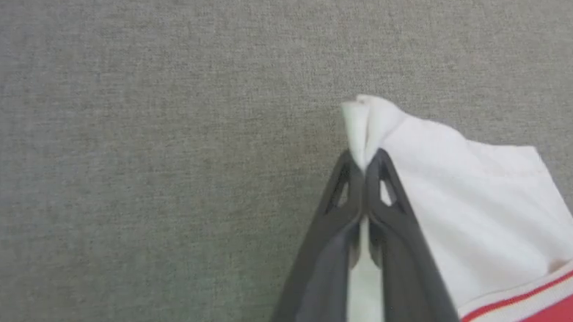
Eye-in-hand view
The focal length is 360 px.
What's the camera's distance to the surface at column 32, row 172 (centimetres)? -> 15.2 cm
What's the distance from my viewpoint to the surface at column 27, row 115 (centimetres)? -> 15.4 cm
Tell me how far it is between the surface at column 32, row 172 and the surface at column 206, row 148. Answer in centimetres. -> 6.4 cm
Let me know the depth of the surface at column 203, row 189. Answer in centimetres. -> 15.4 cm
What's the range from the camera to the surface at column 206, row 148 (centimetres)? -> 15.6 cm
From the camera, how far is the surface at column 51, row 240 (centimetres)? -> 14.9 cm
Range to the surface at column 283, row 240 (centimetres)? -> 15.3 cm
